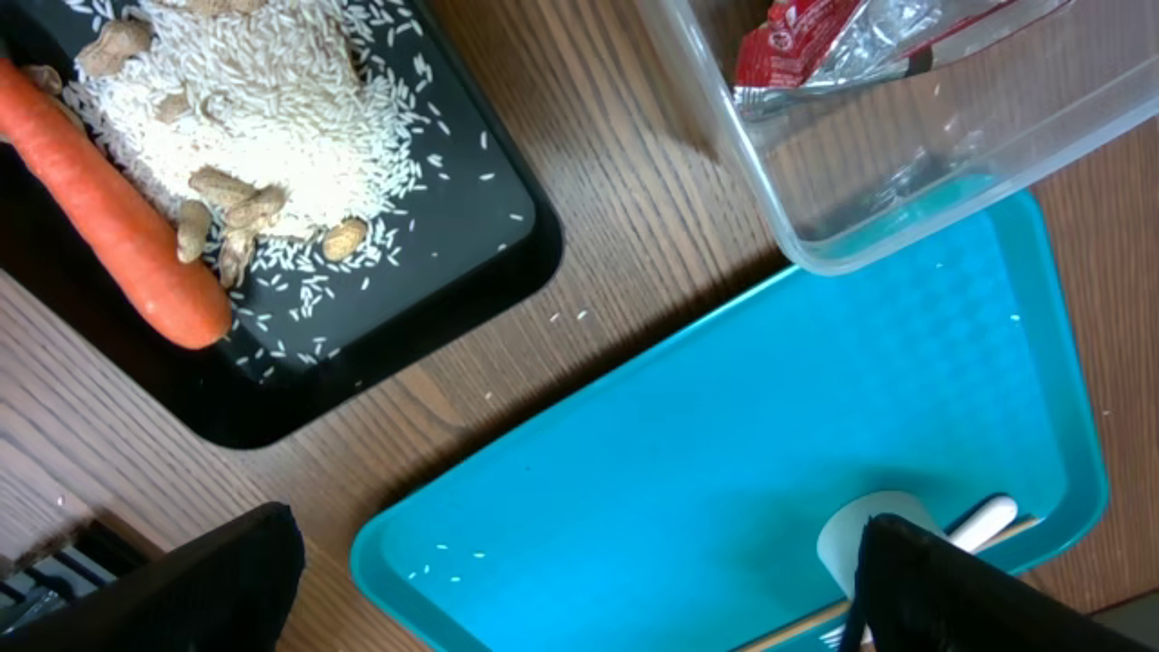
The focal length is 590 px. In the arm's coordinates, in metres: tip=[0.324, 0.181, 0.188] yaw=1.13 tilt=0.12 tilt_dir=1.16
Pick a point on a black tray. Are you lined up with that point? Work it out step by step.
Black tray: at (480, 256)
Where the gripper would land: (527, 215)
Gap right in the image ≈ -0.023 m
Gap up in the image ≈ -0.020 m
Image right, in the arm's axes = (cos(yaw), sin(yaw)) = (cos(1.13), sin(1.13)) = (0.427, 0.904)
Image up, in the arm's axes = (-sin(yaw), cos(yaw)) = (-0.904, 0.427)
Move = gap right × image right + gap up × image up = -0.023 × (0.427, 0.904) + (-0.020) × (-0.904, 0.427) = (0.008, -0.029) m
New position = tip + move = (0.324, 0.181) + (0.008, -0.029) = (0.332, 0.152) m
Length of the move = √(0.008² + (-0.029)²) = 0.030 m
Lined up (within 0.02 m)? 0.030 ≥ 0.02, so no
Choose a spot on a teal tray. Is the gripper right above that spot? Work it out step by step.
Teal tray: at (613, 535)
Where the gripper would land: (527, 215)
Gap right in the image ≈ 0.046 m
Gap up in the image ≈ -0.204 m
Image right, in the arm's axes = (cos(yaw), sin(yaw)) = (cos(1.13), sin(1.13)) = (0.427, 0.904)
Image up, in the arm's axes = (-sin(yaw), cos(yaw)) = (-0.904, 0.427)
Move = gap right × image right + gap up × image up = 0.046 × (0.427, 0.904) + (-0.204) × (-0.904, 0.427) = (0.204, -0.046) m
New position = tip + move = (0.324, 0.181) + (0.204, -0.046) = (0.528, 0.135) m
Length of the move = √(0.204² + (-0.046)²) = 0.209 m
Lined up (within 0.02 m)? 0.209 ≥ 0.02, so no
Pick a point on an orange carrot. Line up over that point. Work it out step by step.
Orange carrot: at (174, 292)
Where the gripper would land: (527, 215)
Gap right in the image ≈ -0.147 m
Gap up in the image ≈ -0.022 m
Image right, in the arm's axes = (cos(yaw), sin(yaw)) = (cos(1.13), sin(1.13)) = (0.427, 0.904)
Image up, in the arm's axes = (-sin(yaw), cos(yaw)) = (-0.904, 0.427)
Move = gap right × image right + gap up × image up = -0.147 × (0.427, 0.904) + (-0.022) × (-0.904, 0.427) = (-0.043, -0.142) m
New position = tip + move = (0.324, 0.181) + (-0.043, -0.142) = (0.281, 0.039) m
Length of the move = √((-0.043)² + (-0.142)²) = 0.148 m
Lined up before moving (within 0.02 m)? 0.148 ≥ 0.02, so no
